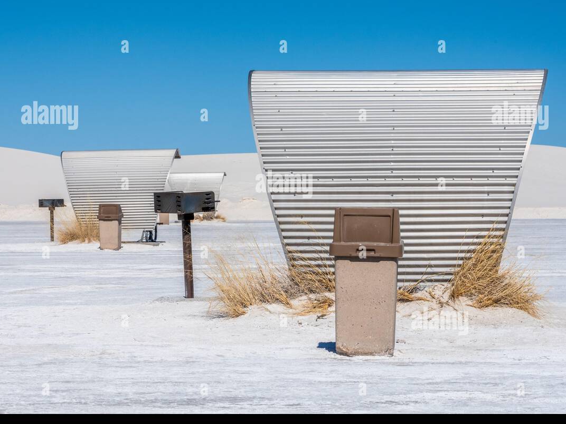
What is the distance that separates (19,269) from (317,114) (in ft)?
31.9

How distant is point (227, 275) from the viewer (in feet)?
35.1

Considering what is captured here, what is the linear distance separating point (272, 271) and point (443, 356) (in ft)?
11.2

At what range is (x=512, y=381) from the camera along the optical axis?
6.73 m

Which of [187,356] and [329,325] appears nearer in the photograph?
[187,356]

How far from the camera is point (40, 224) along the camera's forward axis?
4483cm

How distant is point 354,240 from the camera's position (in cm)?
793

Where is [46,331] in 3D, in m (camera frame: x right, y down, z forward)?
(-2.80, 1.42, 9.44)

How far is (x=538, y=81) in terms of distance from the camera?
35.4ft

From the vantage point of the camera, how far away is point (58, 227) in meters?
27.2

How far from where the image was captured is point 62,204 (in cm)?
2692

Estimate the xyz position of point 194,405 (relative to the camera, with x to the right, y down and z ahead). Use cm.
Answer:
(-66, 145, 594)

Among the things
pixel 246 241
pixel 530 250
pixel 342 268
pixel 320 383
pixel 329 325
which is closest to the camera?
pixel 320 383

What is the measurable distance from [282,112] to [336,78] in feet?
3.06

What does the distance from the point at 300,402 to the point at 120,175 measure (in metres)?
20.9

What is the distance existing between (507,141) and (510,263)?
1.66m

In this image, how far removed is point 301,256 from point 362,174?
131cm

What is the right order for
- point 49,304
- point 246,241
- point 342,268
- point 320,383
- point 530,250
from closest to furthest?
point 320,383, point 342,268, point 49,304, point 530,250, point 246,241

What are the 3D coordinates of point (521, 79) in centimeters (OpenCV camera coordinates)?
(325, -180, 1079)

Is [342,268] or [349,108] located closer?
[342,268]

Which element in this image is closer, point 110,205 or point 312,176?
point 312,176

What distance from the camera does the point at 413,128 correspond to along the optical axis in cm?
1038

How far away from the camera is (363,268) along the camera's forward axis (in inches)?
307
